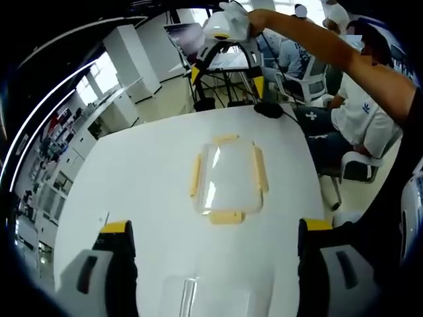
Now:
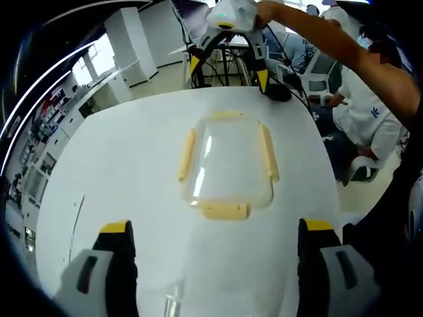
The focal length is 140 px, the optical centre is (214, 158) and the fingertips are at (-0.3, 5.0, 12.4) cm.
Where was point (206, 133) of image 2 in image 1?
[210, 155]
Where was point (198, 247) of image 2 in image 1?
[206, 246]
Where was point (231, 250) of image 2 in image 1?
[231, 247]
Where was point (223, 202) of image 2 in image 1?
[223, 210]
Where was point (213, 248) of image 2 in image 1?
[217, 246]
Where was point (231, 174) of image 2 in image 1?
[230, 189]
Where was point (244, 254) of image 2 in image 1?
[241, 250]
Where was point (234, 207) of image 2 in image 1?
[232, 214]
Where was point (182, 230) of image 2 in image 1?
[194, 234]
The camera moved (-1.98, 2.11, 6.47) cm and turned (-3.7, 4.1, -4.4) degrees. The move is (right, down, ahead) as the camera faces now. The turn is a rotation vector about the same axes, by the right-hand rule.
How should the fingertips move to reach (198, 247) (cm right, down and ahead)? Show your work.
Match in image 1: (206, 246)
Lens distortion: too large to triangulate
Depth: about 16.4 cm
Right of the camera: about -2.2 cm
Down from the camera: about 12.4 cm
Offset = (right, down, depth) - fingertips = (-2.2, 12.4, 16.4) - (-0.3, 5.0, 12.4) = (-1.9, 7.4, 4.0) cm
Between the fingers? no
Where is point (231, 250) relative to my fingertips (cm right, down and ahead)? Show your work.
Match in image 1: (231, 247)
Lens distortion: noticeable, but triangulation still works here
Without the rotation = (231, 247) rotated by (3.7, -4.1, 4.4) degrees = (214, 235)
Shift in x = 214 - 231 = -17 px
Pixels from centre = 214 - 214 = 0 px
Depth = (focal length * move right - pixels from centre * move ahead) / shift = (140 * (-1.98) - 0 * 6.47) / (-17) = (-277.2 - 0) / (-17) = -277.2 / (-17) = 16.3 cm
Right of the camera: about 2.4 cm
Down from the camera: about 13.0 cm
Offset = (right, down, depth) - fingertips = (2.4, 13.0, 16.3) - (-0.3, 5.0, 12.4) = (2.7, 8.0, 3.9) cm
Between the fingers? no
